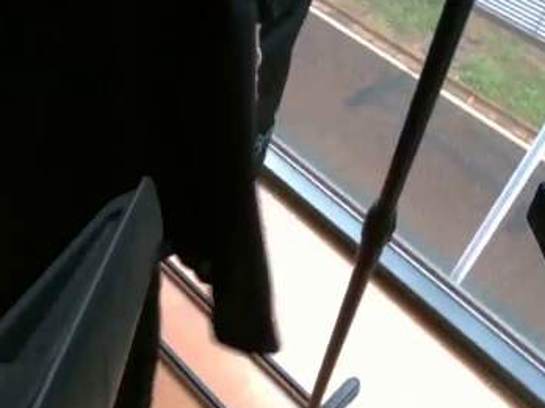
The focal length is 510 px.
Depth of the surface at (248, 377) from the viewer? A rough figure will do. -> about 4 ft
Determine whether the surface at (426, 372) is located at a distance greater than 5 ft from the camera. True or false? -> false
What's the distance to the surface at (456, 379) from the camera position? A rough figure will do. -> about 4 ft
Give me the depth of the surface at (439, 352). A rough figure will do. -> about 4 ft
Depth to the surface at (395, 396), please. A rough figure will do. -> about 4 ft
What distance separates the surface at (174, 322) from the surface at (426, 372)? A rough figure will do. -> about 2 ft
